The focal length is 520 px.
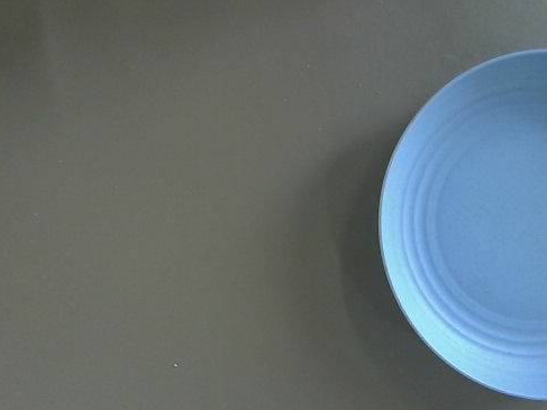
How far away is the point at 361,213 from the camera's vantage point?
358mm

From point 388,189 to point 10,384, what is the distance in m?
0.28

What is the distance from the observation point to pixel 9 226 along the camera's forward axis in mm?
353

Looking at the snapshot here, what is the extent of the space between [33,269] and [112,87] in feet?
0.44

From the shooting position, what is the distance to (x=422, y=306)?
343mm

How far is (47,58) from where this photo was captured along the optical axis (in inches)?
13.95

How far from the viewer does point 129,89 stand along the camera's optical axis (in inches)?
13.97

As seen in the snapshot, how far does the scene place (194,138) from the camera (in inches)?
14.00

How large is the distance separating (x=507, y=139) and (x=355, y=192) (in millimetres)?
110

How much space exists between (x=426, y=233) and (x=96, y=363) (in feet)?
0.78

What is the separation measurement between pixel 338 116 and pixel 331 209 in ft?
0.21

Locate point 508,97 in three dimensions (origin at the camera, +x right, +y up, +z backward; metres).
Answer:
(0.158, 0.073, -0.349)

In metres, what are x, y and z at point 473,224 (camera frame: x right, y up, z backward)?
(0.137, -0.013, -0.355)

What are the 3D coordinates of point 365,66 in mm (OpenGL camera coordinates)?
(64, 95, -358)

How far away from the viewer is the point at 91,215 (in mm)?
354

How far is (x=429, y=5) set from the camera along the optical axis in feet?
1.18

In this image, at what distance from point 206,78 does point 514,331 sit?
0.888 feet

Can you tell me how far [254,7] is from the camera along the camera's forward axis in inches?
14.05
